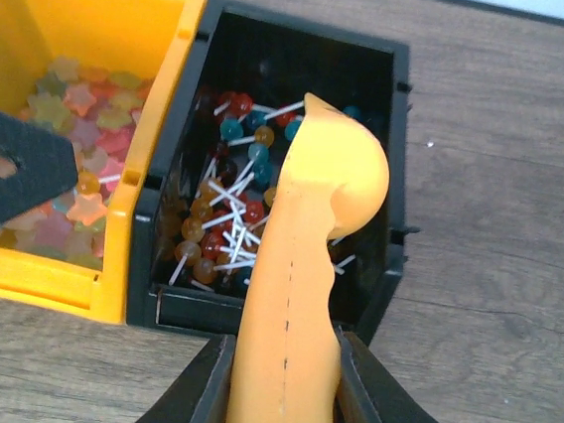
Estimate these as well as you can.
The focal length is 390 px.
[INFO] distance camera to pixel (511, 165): 30.7 centimeters
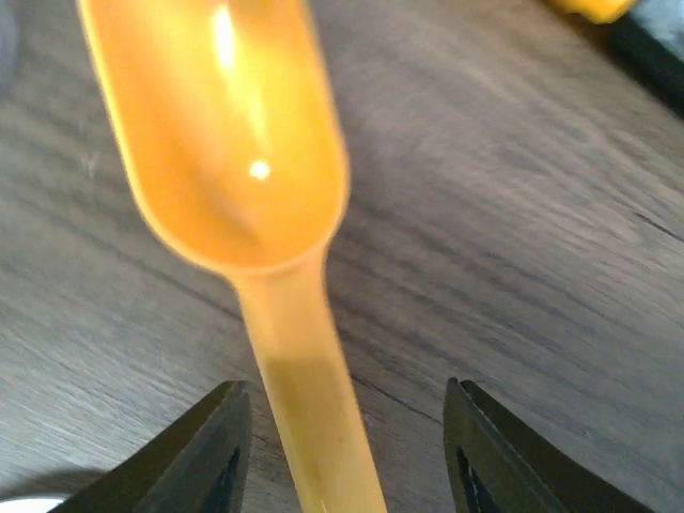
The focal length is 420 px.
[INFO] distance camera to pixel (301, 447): 13.4 centimeters
